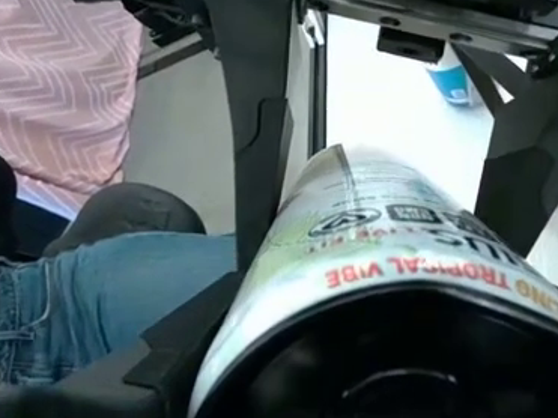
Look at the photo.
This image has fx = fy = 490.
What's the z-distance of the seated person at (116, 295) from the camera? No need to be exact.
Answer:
about 60 cm
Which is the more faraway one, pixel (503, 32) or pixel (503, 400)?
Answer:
pixel (503, 32)
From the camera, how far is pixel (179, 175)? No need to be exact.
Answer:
about 127 cm
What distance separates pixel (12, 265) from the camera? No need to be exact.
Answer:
about 63 cm
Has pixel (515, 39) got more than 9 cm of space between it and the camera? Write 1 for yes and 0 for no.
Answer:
1
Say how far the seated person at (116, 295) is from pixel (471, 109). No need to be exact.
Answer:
about 45 cm
